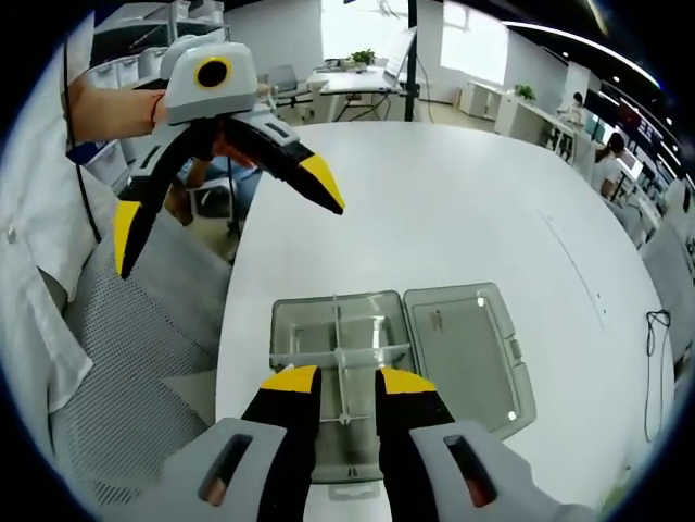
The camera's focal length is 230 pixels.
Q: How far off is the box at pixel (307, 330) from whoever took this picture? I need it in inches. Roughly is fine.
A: 9 in
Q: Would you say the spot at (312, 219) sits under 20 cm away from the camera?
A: no
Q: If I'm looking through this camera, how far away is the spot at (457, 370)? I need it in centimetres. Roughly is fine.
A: 18 cm
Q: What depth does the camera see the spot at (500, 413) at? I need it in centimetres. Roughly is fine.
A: 14 cm
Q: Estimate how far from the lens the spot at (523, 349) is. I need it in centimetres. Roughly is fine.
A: 20 cm
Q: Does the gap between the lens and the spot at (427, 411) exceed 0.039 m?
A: yes
